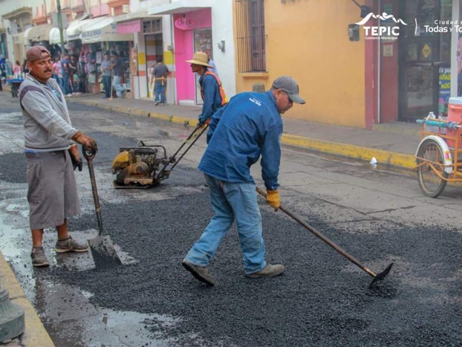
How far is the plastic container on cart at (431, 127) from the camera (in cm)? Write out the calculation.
Edges: (431, 111), (431, 131)
Actual size ≈ 24.8 cm
Size in the image = 131 − 111 = 20 px
Focal length ≈ 640 px
Depth = focal length × actual size ÷ size in the image = 640 × 24.8 ÷ 20 = 793.6 cm
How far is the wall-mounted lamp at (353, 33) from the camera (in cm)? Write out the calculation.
Edges: (353, 23), (353, 41)
Actual size ≈ 37.7 cm
Size in the image = 41 − 23 = 18 px
Depth = focal length × actual size ÷ size in the image = 640 × 37.7 ÷ 18 = 1340.4 cm
